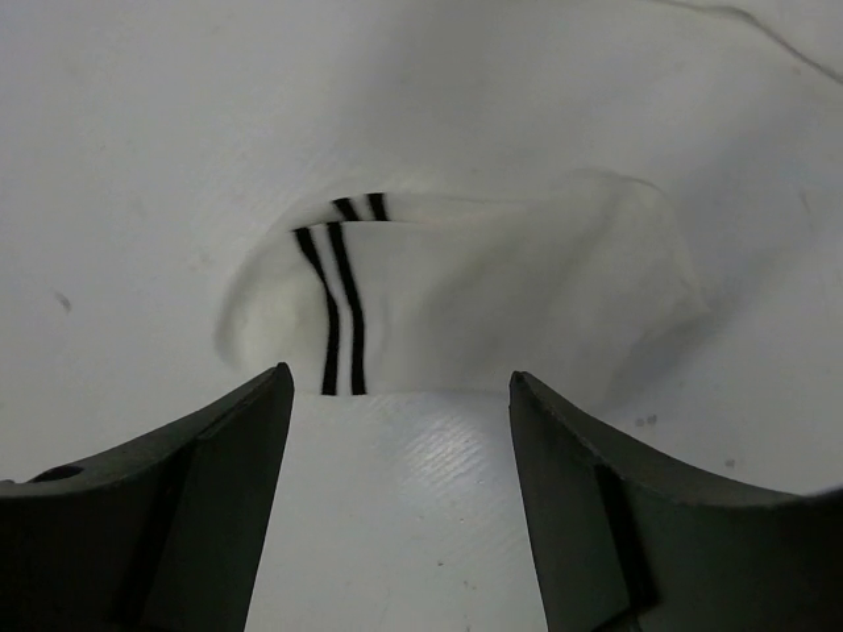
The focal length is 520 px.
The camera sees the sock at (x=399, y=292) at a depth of 23 centimetres.
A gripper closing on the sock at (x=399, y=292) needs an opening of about 8 centimetres.
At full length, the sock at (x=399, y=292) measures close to 19 centimetres.
